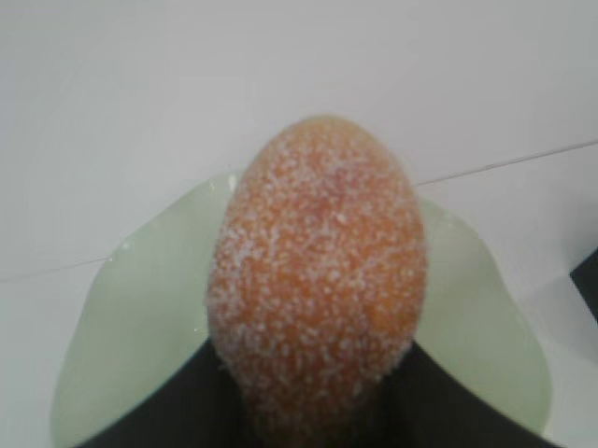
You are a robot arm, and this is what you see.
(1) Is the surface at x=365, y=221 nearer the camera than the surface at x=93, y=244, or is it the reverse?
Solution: Closer: the surface at x=365, y=221
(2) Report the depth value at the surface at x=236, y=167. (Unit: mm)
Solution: I'd say 341 mm.
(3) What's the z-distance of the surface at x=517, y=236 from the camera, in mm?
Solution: Its depth is about 295 mm.
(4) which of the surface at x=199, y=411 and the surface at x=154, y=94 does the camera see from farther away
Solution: The surface at x=154, y=94 is further.
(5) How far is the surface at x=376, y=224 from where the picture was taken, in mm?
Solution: Its depth is about 82 mm.
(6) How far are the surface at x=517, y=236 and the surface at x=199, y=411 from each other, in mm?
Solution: Around 272 mm.
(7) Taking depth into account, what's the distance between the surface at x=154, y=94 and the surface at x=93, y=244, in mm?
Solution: Best guess: 139 mm.
